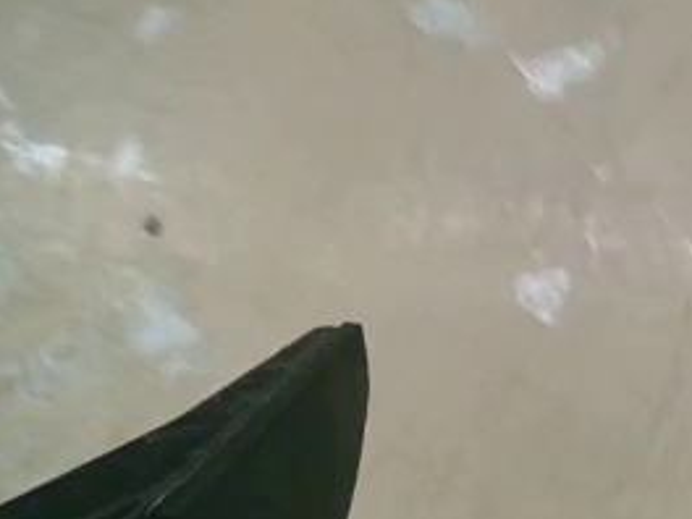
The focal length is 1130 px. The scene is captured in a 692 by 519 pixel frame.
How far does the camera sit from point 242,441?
0.354 feet

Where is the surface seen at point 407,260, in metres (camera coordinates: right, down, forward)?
(0.019, 0.000, 0.337)

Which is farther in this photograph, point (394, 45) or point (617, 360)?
point (617, 360)

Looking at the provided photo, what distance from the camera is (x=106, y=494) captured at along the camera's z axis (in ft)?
0.32

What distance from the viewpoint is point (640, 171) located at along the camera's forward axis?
325 mm

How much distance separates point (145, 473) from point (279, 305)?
0.787 feet

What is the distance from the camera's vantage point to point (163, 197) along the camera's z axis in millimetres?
329

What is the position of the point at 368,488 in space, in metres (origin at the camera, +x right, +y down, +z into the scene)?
(0.009, 0.072, 0.369)

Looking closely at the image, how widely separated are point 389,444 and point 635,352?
8.2 cm

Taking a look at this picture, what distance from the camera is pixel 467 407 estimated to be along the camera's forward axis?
0.36 m

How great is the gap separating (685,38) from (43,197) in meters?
0.18

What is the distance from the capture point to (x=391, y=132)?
1.051ft

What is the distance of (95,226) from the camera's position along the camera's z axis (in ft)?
1.09

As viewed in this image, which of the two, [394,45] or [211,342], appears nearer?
[394,45]

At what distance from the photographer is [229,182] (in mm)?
327

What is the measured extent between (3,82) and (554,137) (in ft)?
0.48

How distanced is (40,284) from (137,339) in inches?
1.18

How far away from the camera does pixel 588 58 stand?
31.1 cm

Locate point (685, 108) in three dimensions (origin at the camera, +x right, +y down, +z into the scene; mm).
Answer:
(98, -44, 317)

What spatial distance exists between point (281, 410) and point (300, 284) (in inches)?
8.81
